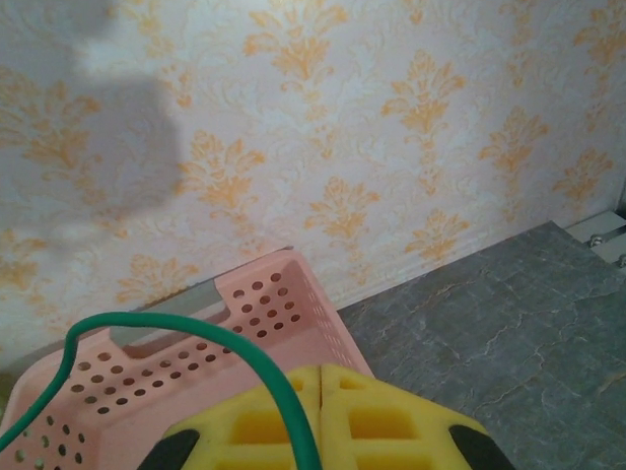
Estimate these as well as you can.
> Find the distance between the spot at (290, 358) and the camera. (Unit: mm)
316
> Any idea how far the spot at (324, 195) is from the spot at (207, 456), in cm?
23.1
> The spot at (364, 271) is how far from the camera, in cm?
33.2
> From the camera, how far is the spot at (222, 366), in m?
0.320
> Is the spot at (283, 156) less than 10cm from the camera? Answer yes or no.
No.
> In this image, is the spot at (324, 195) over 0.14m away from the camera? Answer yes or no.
Yes.
